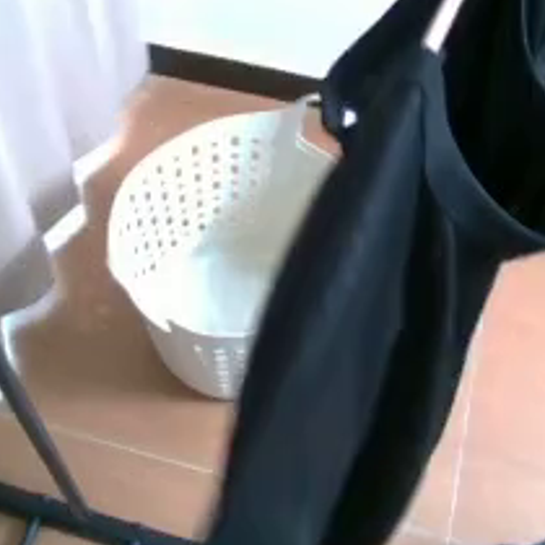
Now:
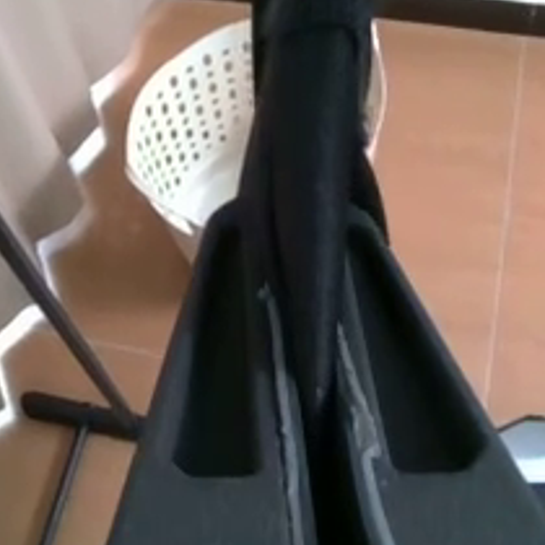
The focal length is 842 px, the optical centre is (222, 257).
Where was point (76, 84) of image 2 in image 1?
[59, 161]
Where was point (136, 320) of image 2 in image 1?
[98, 407]
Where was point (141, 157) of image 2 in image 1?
[120, 241]
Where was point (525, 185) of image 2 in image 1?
[500, 299]
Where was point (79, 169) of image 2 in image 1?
[53, 247]
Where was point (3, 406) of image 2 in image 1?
out of view
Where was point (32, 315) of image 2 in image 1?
out of view
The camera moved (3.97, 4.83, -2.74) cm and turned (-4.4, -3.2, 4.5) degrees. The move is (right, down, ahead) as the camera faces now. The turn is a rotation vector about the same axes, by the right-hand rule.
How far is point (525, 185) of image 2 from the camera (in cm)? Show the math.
Same point in image 1: (500, 299)
Lens distortion: small
Without the rotation = (500, 299) rotated by (4.4, 3.2, -4.5) degrees = (553, 210)
Shift in x = 553 - 525 = 28 px
Pixels from centre = 553 - 222 = 331 px
Depth = (focal length * move right - pixels from centre * move ahead) / shift = (842 * 3.97 - 331 * (-2.74)) / 28 = (3342.74 - (-906.94)) / 28 = 4249.68 / 28 = 151.8 cm
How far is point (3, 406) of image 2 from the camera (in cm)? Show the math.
Same point in image 1: out of view, so can't triangulate
Depth by eye ~ 142.2 cm
